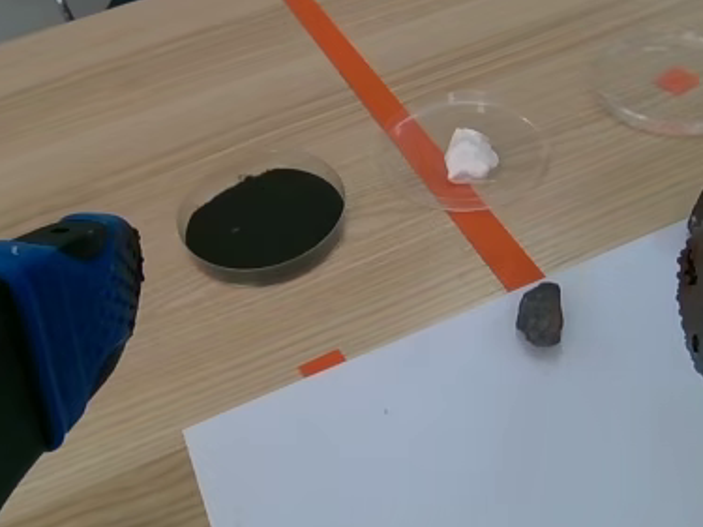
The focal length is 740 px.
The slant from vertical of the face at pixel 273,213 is 87°.
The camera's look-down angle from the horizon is 48°.
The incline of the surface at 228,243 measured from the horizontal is 3°.
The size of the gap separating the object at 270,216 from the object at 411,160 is 26 mm.
